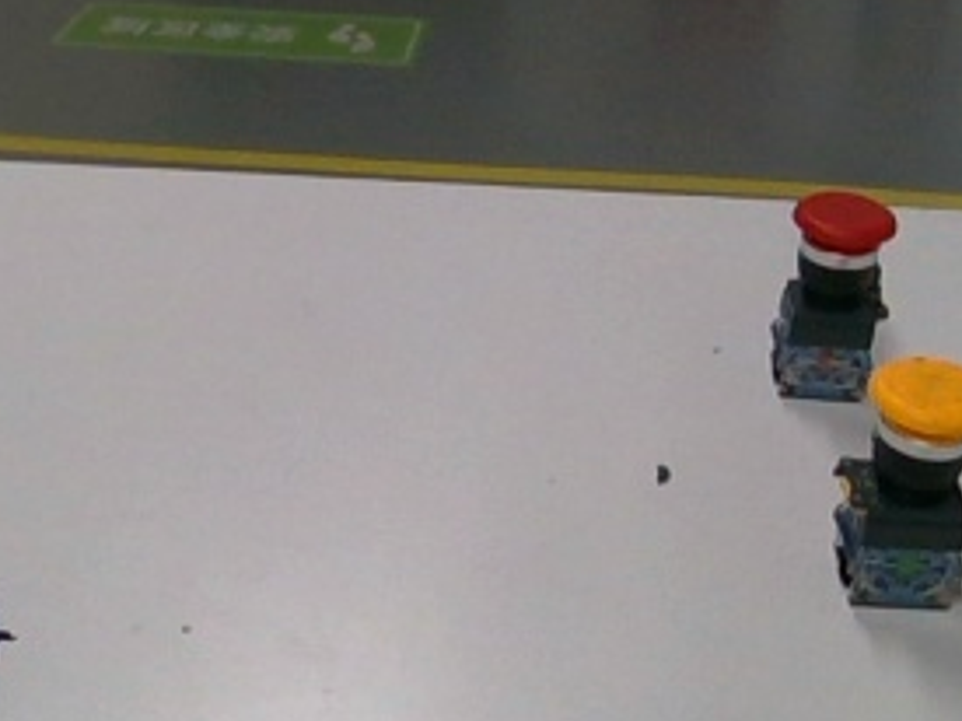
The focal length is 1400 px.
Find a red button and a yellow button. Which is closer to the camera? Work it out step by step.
Red button: pixel (841, 222), depth ≈ 50.2 cm
Yellow button: pixel (935, 400), depth ≈ 40.1 cm
Compare the depths: 40.1 < 50.2
Closer: yellow button
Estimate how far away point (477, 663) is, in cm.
41.3
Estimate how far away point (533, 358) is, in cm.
55.4
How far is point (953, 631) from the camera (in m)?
0.43
